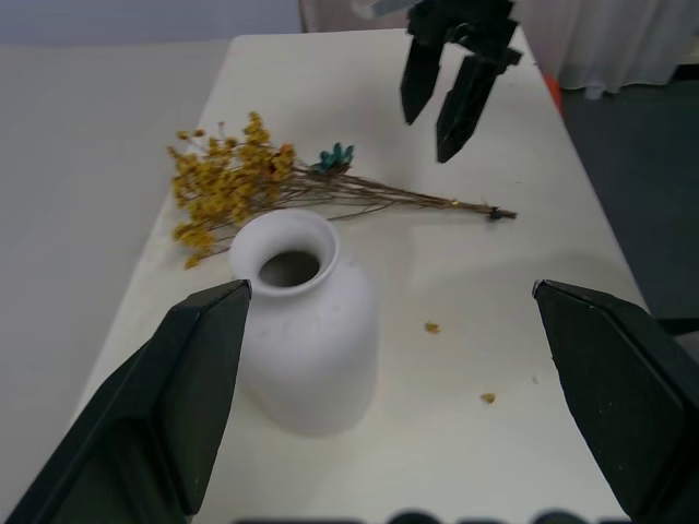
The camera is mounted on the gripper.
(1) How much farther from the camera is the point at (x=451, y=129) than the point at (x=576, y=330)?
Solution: 7.8 inches
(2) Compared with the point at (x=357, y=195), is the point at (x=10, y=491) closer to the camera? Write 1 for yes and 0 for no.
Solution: 1
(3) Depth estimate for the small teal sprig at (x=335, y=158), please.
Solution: 13.7 inches
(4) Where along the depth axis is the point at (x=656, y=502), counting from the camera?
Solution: 2.6 inches
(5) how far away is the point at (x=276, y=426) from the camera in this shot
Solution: 10.6 inches
